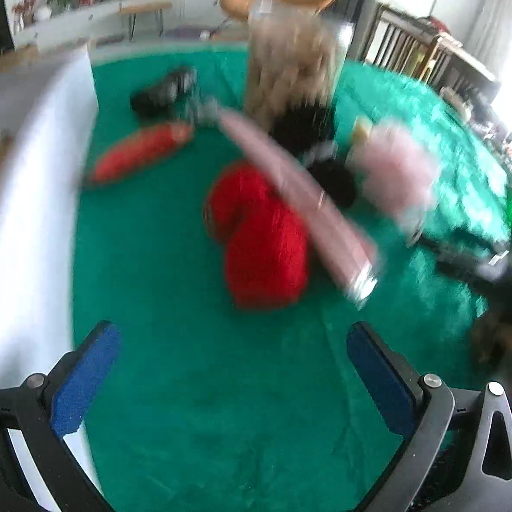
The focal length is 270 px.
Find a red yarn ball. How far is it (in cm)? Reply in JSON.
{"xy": [265, 263], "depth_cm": 16.8}
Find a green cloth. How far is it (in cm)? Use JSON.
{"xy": [222, 407], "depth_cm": 16.9}
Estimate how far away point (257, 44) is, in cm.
22.1
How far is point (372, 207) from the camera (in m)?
0.27
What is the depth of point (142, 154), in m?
0.25
